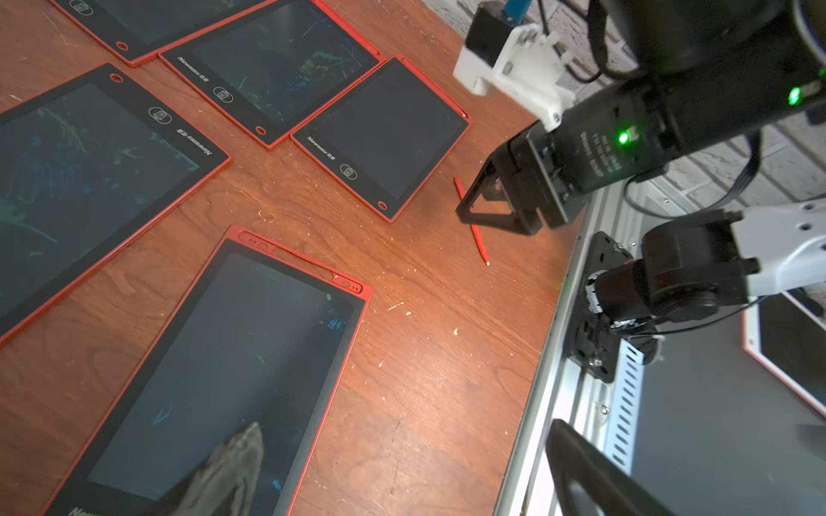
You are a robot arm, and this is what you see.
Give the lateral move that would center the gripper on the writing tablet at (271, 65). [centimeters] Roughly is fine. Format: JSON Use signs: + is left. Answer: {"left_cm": 16}
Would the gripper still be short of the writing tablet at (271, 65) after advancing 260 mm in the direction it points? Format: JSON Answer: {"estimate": true}
